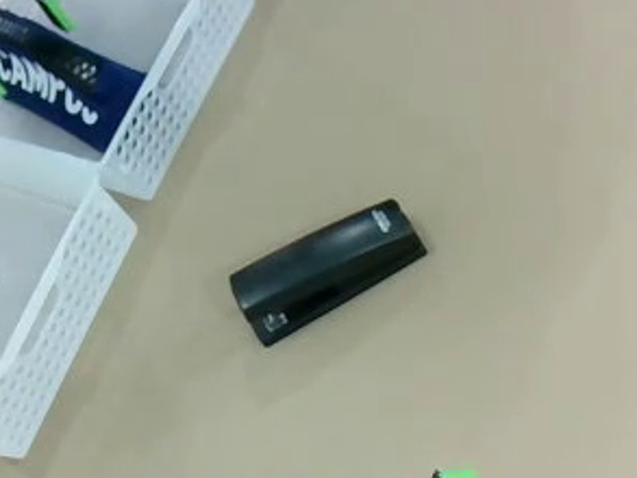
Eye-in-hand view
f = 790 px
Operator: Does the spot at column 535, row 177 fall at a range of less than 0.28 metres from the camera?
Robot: no
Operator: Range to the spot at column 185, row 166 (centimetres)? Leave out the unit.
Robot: 58.2
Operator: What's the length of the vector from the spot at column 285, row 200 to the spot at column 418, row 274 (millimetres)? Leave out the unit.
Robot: 111
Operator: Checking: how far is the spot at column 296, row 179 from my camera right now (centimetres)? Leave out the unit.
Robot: 54.4
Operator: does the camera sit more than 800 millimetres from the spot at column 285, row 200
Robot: no
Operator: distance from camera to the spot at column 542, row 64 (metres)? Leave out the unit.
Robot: 0.512
